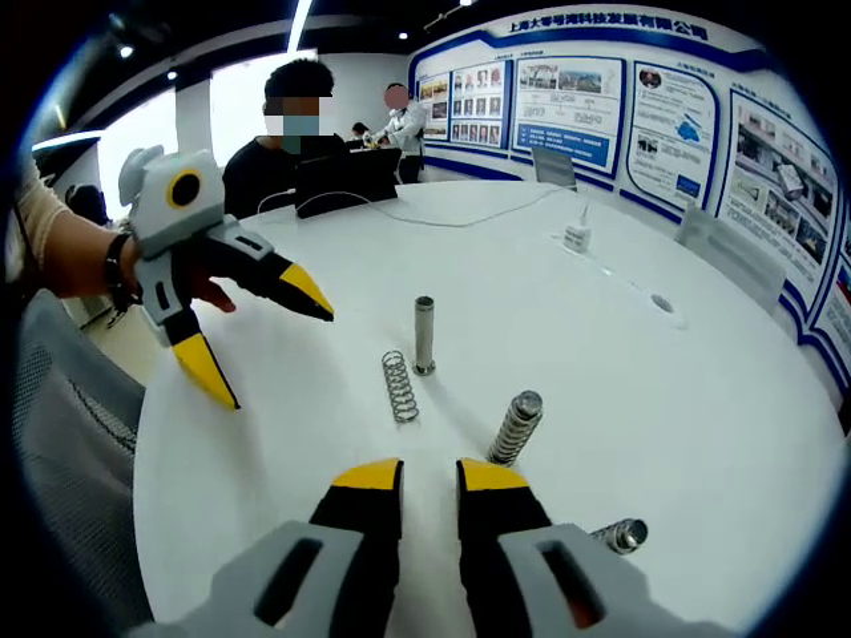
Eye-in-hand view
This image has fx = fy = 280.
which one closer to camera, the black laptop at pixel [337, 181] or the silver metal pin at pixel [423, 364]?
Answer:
the silver metal pin
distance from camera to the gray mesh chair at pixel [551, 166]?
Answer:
156.9 cm
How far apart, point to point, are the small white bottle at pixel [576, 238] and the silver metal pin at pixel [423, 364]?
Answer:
33.0 cm
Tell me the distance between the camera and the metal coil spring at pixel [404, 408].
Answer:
17.2 cm
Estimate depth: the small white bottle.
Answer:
37.0 cm
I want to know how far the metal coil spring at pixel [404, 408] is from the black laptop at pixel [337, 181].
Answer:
51.1 cm
